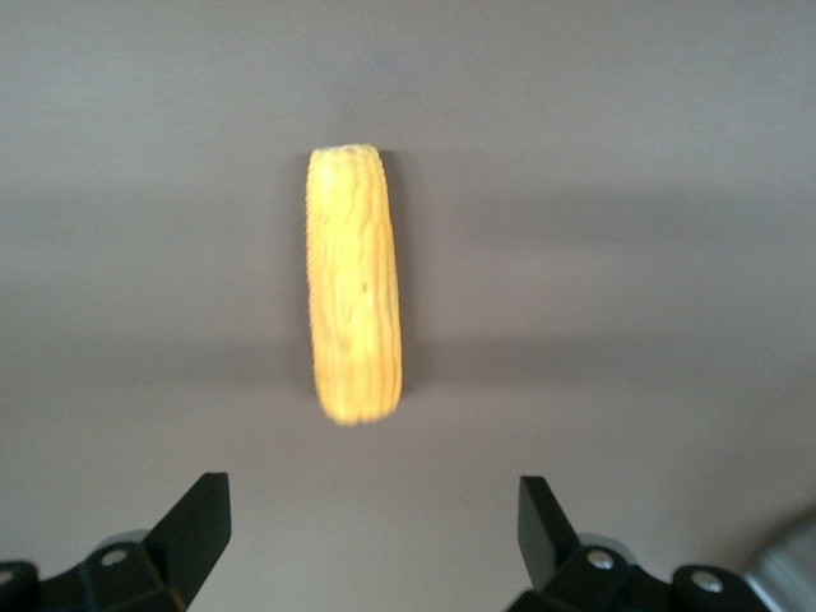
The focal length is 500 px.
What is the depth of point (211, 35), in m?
0.262
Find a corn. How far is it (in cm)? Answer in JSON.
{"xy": [349, 235], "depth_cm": 25.0}
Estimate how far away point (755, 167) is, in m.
0.281
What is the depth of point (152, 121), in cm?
27.5
